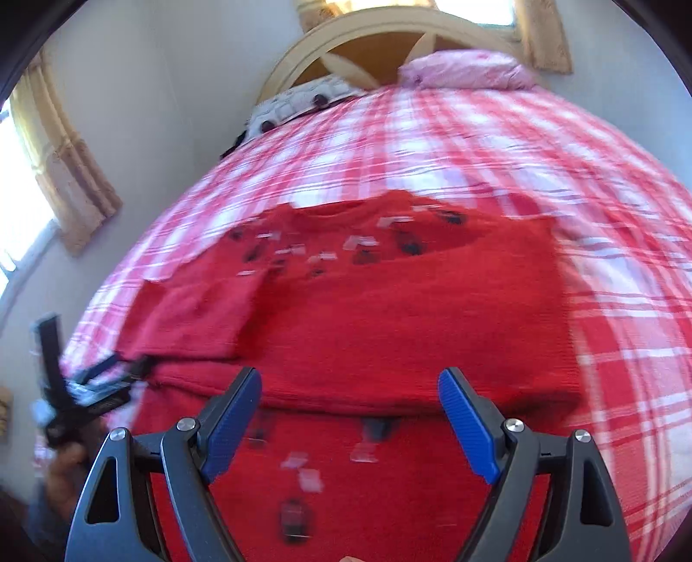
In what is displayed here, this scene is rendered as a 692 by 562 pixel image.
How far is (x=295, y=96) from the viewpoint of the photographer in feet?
3.119

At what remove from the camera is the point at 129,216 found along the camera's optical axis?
1.097m

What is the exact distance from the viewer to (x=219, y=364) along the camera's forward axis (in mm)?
187

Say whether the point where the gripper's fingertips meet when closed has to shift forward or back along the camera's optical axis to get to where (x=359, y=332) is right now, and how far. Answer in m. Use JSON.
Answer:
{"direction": "forward", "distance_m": 0.043}

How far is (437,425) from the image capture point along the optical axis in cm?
11.9

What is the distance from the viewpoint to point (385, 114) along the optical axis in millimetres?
619

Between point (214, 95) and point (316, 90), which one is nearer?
point (316, 90)

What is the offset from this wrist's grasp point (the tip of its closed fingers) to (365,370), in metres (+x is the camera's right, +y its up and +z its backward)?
(0.008, -0.006, -0.020)

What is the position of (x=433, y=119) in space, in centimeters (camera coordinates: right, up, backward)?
(19.0, 40.1, -48.3)

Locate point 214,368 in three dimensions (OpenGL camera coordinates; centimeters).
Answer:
(-10.6, -5.6, -18.4)

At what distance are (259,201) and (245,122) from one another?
1624 millimetres

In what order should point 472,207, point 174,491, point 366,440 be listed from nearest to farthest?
1. point 174,491
2. point 366,440
3. point 472,207

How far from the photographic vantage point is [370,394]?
13.7 cm

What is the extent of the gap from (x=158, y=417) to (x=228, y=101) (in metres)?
2.009

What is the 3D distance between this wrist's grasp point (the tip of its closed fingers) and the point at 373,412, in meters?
0.028

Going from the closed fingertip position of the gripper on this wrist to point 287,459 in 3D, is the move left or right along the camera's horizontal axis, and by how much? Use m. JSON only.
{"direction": "left", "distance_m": 0.037}

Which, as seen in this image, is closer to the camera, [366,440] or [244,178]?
[366,440]

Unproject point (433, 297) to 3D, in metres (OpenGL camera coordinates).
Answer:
(0.056, -0.001, -0.171)

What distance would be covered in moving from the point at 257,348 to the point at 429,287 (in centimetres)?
13.4

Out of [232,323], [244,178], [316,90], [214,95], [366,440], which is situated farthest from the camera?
[214,95]

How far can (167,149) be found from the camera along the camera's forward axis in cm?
128.6

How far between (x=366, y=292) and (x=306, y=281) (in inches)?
2.30

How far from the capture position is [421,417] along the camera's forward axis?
125 millimetres

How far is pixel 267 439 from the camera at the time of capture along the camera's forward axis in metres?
0.144

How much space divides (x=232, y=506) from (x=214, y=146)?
2224mm

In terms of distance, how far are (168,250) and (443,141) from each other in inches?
21.92

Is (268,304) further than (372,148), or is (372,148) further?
(372,148)
